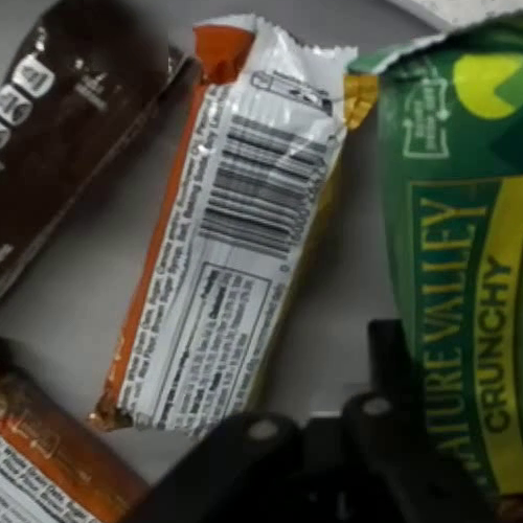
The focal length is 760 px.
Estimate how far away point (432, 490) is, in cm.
9.8
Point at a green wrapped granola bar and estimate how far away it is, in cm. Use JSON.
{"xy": [495, 189], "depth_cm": 13.3}
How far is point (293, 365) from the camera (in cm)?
23.5
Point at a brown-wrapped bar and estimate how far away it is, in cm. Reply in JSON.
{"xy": [8, 189], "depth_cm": 18.3}
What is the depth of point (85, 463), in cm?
22.8
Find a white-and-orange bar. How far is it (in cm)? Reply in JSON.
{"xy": [249, 231], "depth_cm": 19.0}
